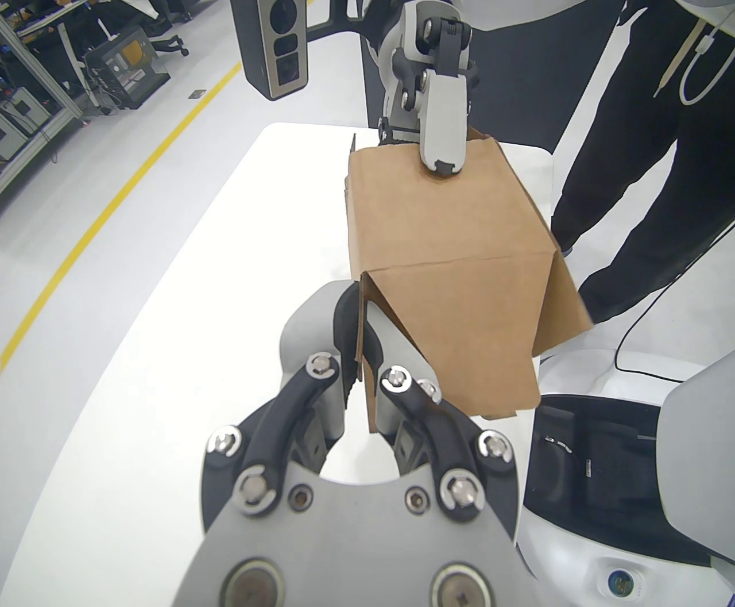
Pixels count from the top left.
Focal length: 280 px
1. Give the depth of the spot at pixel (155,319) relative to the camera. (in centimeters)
43.4 cm
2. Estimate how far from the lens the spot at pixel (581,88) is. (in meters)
0.771 m
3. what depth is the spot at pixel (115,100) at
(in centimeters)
205.5 cm
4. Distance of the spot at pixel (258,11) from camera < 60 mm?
No
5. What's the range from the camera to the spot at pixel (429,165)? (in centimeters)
13.2 cm
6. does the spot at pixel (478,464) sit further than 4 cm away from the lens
Yes
